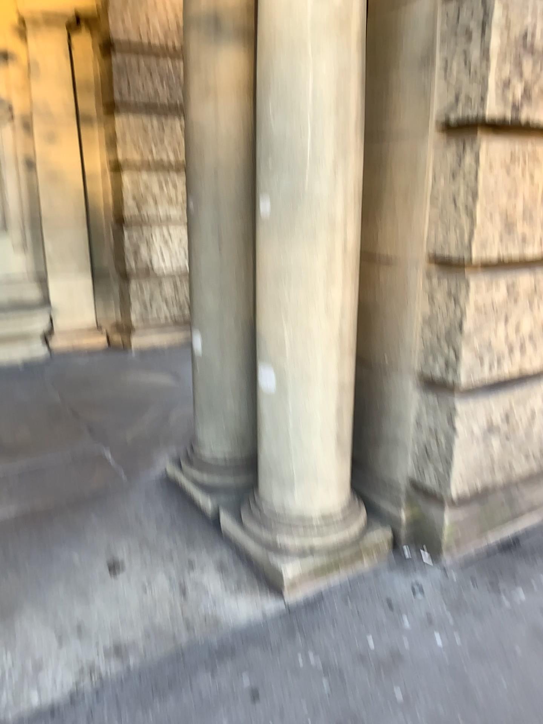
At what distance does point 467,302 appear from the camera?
244 cm

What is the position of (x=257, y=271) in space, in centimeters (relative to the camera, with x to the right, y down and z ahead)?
(-5, -33, 239)

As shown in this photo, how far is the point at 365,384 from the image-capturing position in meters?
2.92

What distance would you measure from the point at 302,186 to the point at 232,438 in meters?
1.43

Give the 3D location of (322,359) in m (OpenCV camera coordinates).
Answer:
(0.20, 0.02, 2.37)

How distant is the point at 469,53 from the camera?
218 centimetres

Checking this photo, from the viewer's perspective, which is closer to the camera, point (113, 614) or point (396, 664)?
point (396, 664)

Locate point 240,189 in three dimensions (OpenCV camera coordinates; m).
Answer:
(-0.14, -0.76, 2.76)

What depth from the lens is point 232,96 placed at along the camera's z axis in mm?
2648

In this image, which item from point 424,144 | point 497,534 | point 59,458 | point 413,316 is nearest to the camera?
point 424,144

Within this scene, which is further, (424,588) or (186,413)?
(186,413)

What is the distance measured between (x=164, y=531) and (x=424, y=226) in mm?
1785

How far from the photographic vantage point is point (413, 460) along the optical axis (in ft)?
8.97

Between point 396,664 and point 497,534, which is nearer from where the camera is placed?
point 396,664

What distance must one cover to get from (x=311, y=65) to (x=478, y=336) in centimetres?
125

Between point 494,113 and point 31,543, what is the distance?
8.60 ft

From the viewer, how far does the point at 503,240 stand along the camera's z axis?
2379 mm

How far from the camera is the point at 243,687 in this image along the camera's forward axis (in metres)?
1.96

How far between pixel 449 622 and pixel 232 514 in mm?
1024

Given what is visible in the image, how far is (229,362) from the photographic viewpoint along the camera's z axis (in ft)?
9.78

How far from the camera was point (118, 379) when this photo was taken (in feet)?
16.2

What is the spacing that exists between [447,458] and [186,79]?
200cm

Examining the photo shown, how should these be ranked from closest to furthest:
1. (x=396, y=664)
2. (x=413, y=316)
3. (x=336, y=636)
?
1. (x=396, y=664)
2. (x=336, y=636)
3. (x=413, y=316)
